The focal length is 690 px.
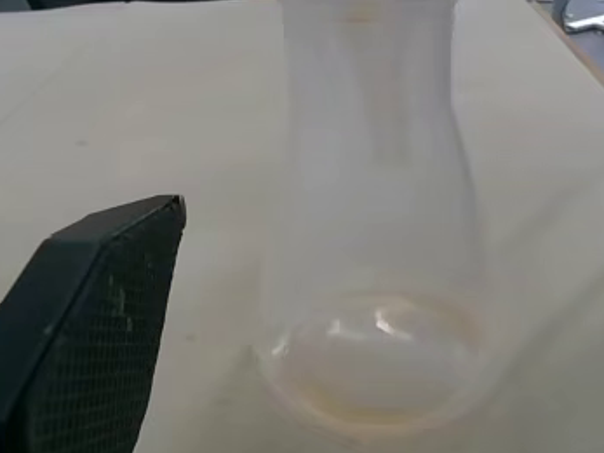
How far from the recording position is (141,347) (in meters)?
0.09

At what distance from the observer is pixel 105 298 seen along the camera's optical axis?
0.241 feet

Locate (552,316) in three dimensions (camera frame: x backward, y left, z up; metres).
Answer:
(-0.249, -0.093, -0.033)

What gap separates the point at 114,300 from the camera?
0.250 ft

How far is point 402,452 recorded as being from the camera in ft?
0.68

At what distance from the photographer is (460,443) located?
0.21 metres

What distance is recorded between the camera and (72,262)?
7.4cm

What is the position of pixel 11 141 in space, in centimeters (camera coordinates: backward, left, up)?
(-44.8, 18.4, 5.4)

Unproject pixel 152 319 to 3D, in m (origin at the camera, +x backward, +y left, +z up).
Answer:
(-0.090, 0.019, -0.012)

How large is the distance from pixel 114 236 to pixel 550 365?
0.19m

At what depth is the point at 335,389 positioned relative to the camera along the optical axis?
22.8cm

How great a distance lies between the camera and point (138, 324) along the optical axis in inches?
3.31

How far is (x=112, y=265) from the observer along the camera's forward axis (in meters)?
0.08

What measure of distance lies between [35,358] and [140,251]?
2.4 cm
